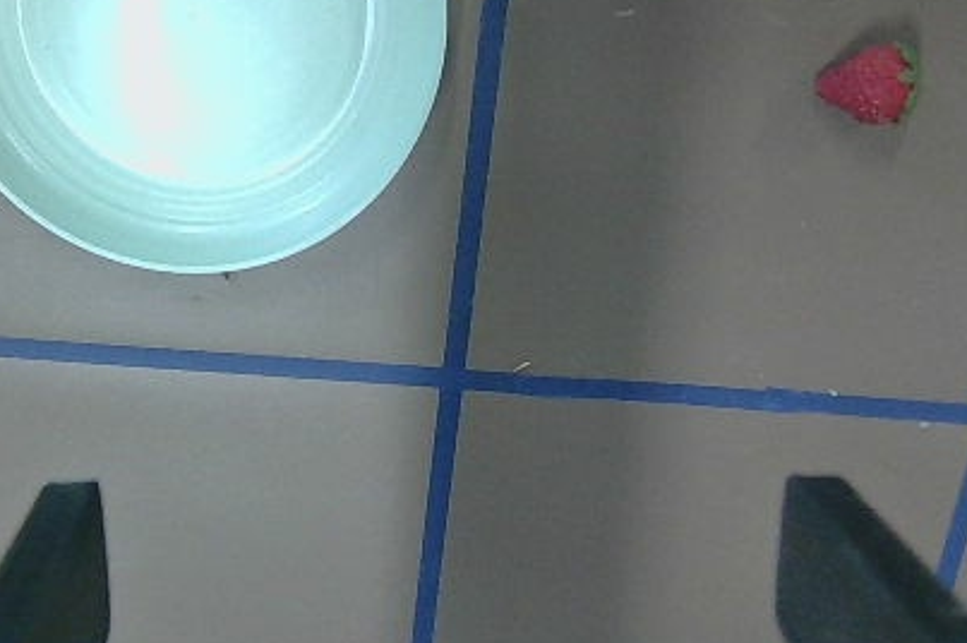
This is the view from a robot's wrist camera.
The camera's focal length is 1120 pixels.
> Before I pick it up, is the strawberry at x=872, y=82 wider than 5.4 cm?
No
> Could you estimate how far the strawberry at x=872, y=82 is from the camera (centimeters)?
42 cm
